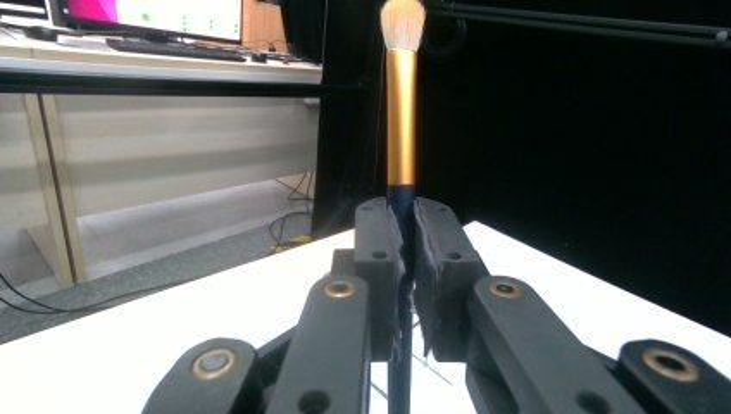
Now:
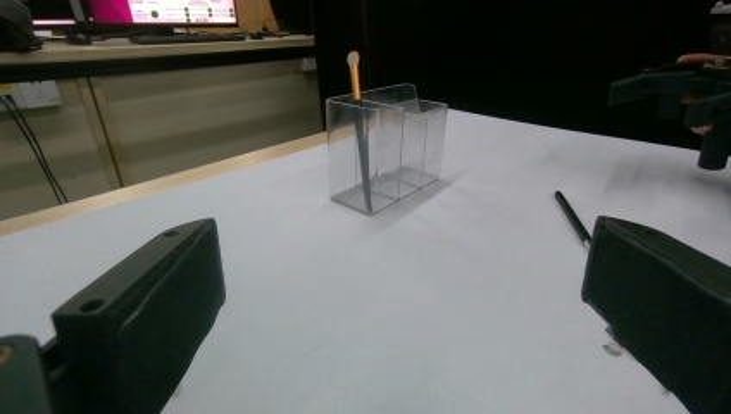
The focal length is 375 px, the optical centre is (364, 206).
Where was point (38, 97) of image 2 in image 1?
out of view
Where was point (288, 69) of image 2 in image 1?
[289, 101]
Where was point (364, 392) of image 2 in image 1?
out of view
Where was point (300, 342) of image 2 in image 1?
out of view
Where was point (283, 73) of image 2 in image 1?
[283, 103]
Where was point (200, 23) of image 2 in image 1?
[198, 34]
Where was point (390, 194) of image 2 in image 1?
out of view
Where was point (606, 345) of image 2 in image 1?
out of view
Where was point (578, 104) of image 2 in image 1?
[619, 209]
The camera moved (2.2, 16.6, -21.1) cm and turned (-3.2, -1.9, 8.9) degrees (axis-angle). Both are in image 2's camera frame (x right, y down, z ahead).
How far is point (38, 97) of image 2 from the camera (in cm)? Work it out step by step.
Match in image 1: out of view, so can't triangulate
Estimated depth: about 110.3 cm
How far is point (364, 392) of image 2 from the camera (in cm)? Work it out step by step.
Match in image 1: out of view, so can't triangulate
Estimated depth: about 18.7 cm
